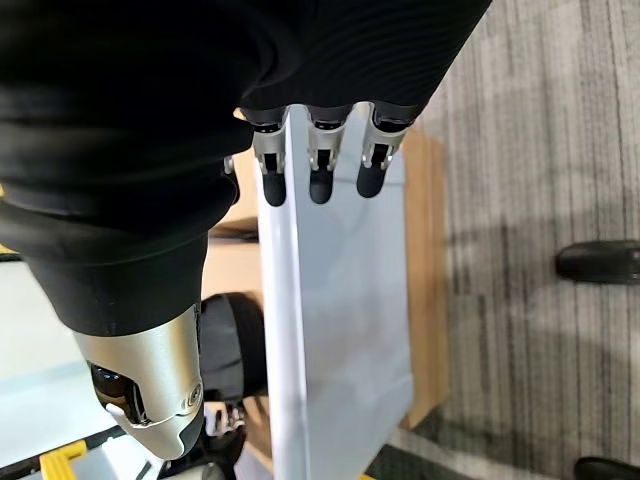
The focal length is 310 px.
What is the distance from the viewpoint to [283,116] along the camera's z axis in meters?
0.135

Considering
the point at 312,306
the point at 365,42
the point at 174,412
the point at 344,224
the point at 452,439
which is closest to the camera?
the point at 365,42

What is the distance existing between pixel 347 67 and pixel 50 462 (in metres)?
0.923

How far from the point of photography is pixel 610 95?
456mm

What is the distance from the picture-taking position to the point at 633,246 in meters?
0.433

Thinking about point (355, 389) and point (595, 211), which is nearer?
point (355, 389)

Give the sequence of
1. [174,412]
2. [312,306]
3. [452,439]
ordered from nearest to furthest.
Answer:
[174,412] < [312,306] < [452,439]

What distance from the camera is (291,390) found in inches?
10.73

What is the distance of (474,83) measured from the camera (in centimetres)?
57.1

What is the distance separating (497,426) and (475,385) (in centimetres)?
7.5

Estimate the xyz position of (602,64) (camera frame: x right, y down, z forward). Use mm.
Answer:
(443, -284, 460)

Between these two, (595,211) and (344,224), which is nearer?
(344,224)

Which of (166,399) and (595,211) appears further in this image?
(595,211)

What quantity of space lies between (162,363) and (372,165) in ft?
0.423

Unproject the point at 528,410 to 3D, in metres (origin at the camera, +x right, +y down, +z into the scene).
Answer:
(0.382, 0.264, 0.538)

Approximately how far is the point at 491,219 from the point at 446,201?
0.282ft

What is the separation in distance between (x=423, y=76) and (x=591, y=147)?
575 millimetres

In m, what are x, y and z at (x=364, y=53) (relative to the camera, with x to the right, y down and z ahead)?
(0.013, -0.044, 0.069)

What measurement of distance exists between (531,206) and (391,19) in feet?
1.924

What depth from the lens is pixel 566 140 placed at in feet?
1.613

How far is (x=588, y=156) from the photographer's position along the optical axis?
0.476 meters

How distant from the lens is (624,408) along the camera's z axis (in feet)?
1.494

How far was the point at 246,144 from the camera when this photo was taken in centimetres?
6.6
